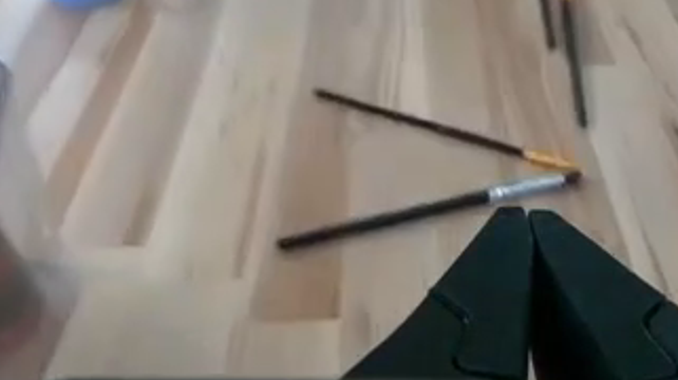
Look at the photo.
Distance from camera to pixel (533,110): does it exceed 30 cm? Return JSON. Answer: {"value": true}
dist pixel (151,62) to the brushes at pixel (469,199) in centimeters? Return JSON. Answer: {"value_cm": 23}
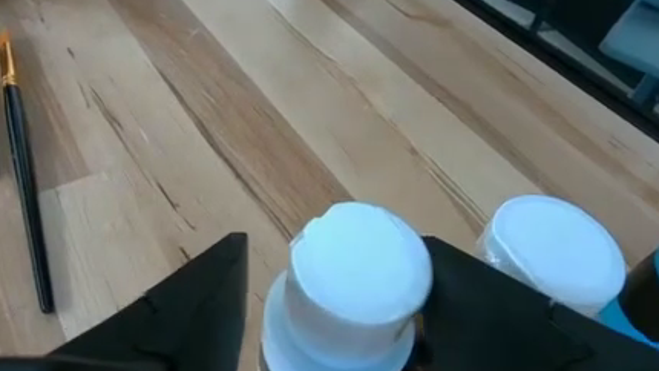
Distance from camera to the white-capped bottle at pixel (345,315): does it exceed 10 cm? Return JSON. Answer: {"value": false}
dist the white-capped bottle at pixel (345,315) to pixel (34,128) in centimeters? Return JSON. Answer: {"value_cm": 21}
